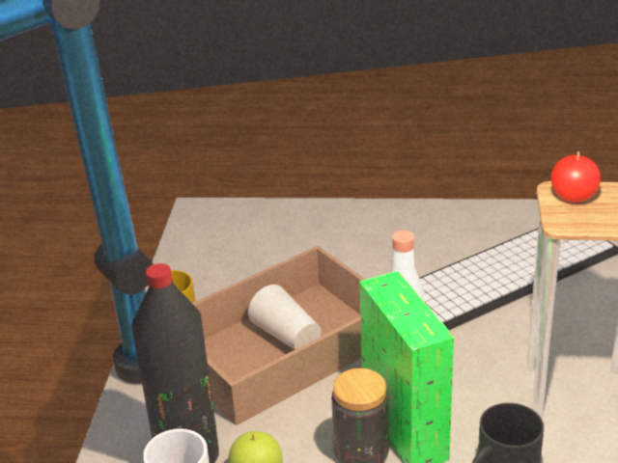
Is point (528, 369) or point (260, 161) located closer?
point (528, 369)

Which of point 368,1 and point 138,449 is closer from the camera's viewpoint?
point 138,449

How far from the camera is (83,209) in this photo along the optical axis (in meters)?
3.135

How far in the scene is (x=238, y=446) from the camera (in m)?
1.338

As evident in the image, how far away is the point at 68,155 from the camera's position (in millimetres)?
3432

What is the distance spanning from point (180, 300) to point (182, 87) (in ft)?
8.700

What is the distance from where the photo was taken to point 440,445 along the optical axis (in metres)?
1.357

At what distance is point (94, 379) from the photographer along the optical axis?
2.472m

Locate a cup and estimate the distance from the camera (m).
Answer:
(282,317), 1.557 m

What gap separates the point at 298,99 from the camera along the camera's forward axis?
145.75 inches

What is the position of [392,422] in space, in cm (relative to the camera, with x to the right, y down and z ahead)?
(11.3, 25.9, 138.6)

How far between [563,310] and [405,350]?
46.9cm

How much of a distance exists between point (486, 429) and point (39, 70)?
2.767 metres

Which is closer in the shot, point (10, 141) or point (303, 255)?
point (303, 255)

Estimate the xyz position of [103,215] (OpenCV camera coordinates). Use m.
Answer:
(-0.279, -0.022, 1.390)

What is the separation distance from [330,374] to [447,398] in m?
0.264

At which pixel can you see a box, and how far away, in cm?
(409, 366), 126.8 cm

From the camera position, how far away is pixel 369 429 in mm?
1327

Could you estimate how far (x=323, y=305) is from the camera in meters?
1.677
